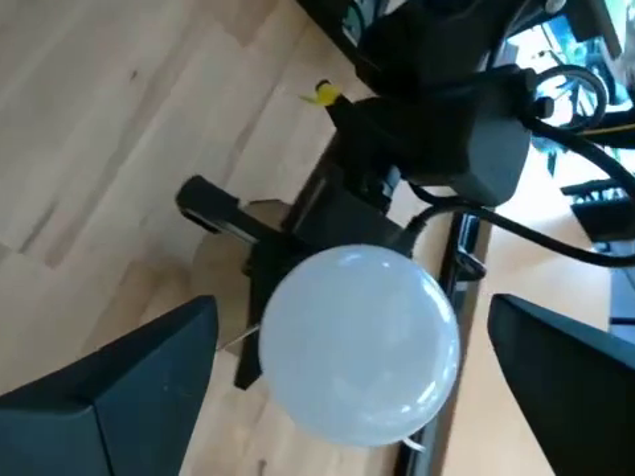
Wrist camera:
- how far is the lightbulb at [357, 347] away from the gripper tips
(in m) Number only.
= 0.028
